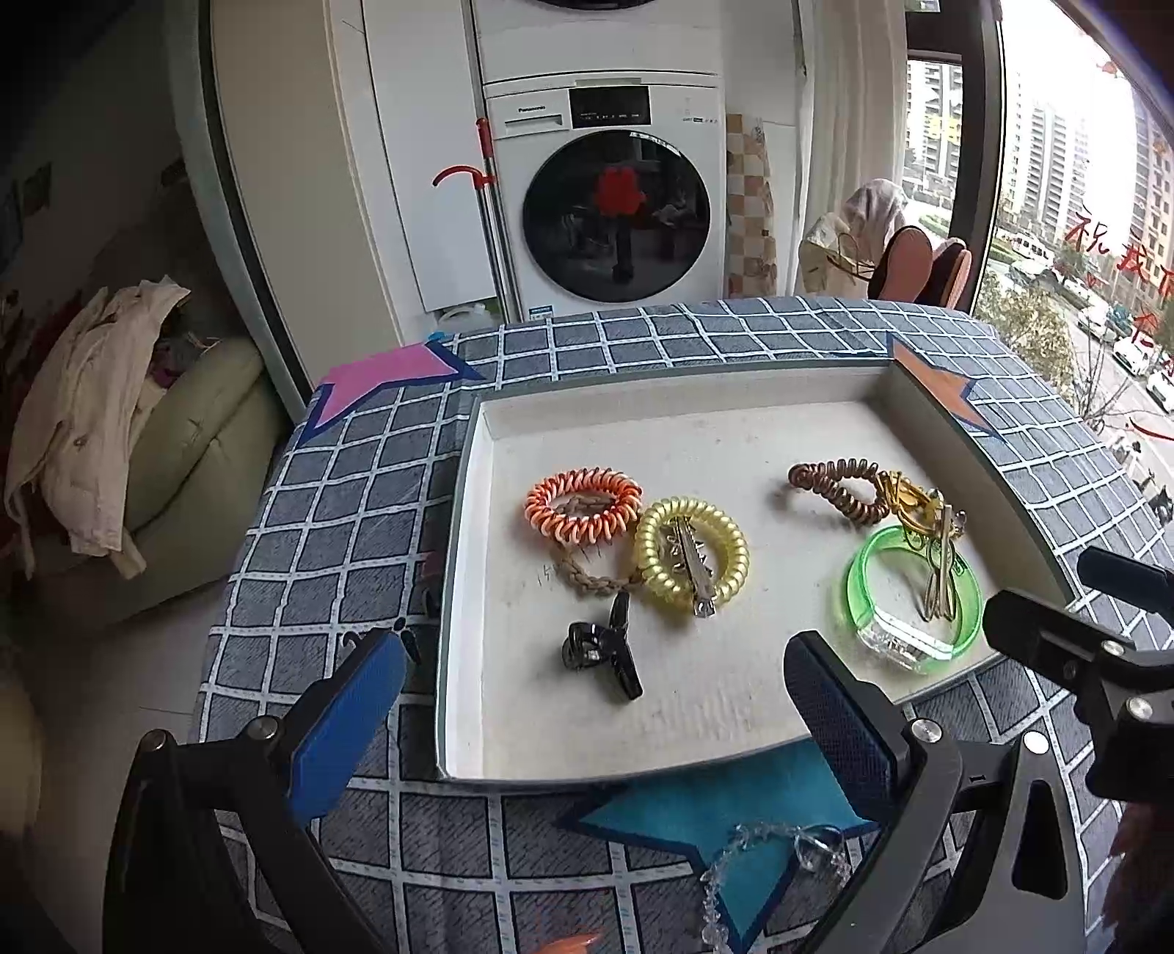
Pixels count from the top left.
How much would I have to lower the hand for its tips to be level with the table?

about 2.2 inches

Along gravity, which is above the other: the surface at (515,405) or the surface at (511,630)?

the surface at (515,405)

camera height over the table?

about 6.9 inches

